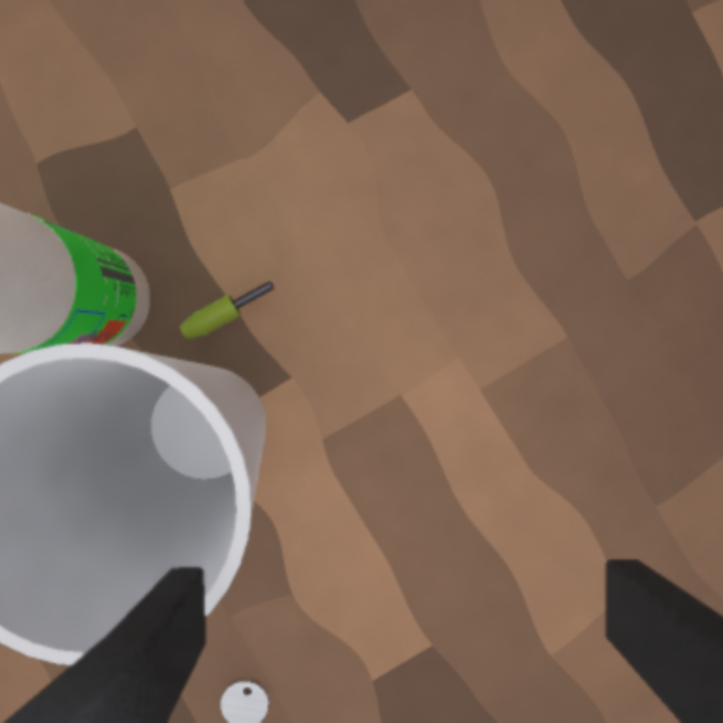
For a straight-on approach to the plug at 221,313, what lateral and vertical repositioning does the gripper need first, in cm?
6.4cm left, then 6.6cm up
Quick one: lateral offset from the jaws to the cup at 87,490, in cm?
9.6cm left
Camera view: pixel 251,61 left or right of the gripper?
left
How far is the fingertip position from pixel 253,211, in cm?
16.7cm
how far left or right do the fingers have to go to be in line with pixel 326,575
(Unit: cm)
2.2cm left
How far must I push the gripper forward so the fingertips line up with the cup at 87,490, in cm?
5.9cm
